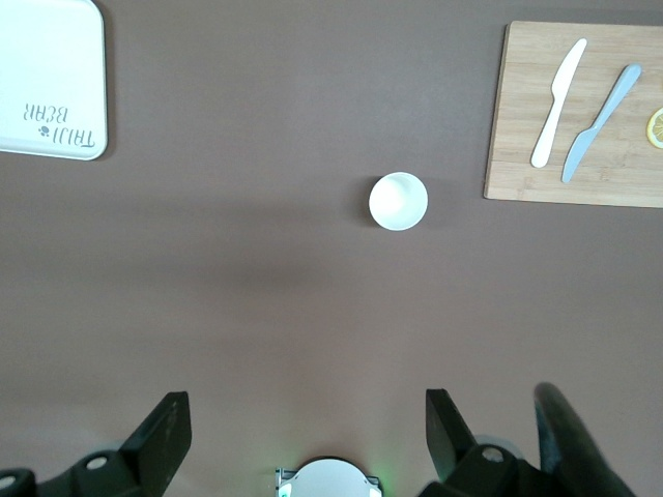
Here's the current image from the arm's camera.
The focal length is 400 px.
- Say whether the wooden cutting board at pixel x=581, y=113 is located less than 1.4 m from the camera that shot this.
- Yes
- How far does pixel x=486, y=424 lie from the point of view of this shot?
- 0.697 m
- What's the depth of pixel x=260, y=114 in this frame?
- 0.579 m
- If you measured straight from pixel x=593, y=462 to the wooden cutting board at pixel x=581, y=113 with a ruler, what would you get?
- 0.592 m
